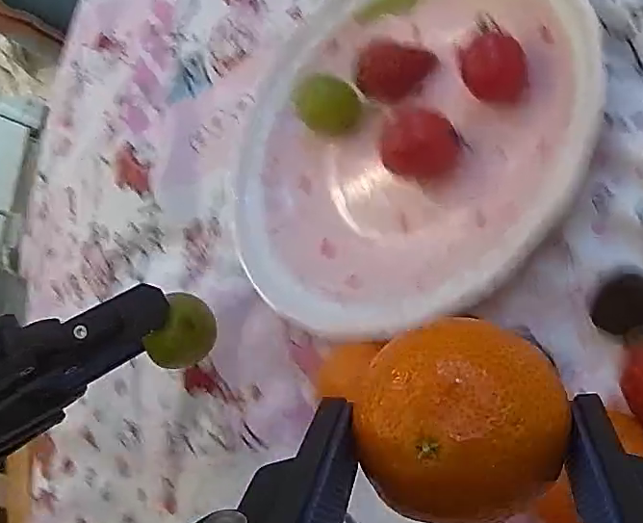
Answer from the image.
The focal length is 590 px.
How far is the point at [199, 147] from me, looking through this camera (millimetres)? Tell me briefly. Estimated at 374 millimetres.
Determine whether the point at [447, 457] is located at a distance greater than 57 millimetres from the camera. Yes.
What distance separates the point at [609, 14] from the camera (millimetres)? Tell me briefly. Estimated at 205 millimetres.
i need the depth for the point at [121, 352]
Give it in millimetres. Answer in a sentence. The camera is 220 millimetres from the point at [121, 352].
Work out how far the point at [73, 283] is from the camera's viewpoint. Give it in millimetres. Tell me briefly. Roughly 444 millimetres.
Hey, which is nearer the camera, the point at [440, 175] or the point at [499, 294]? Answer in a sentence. I'd say the point at [499, 294].
